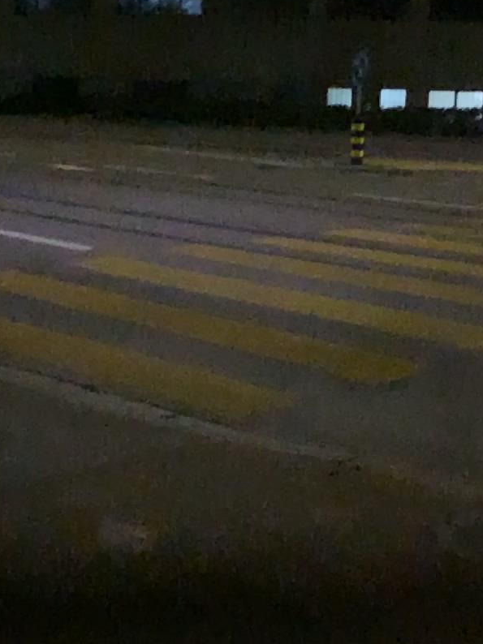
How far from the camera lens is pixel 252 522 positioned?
15.3ft

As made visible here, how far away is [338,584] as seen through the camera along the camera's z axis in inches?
161

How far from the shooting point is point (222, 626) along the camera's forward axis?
3.78 meters

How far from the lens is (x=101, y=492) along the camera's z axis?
16.4 ft
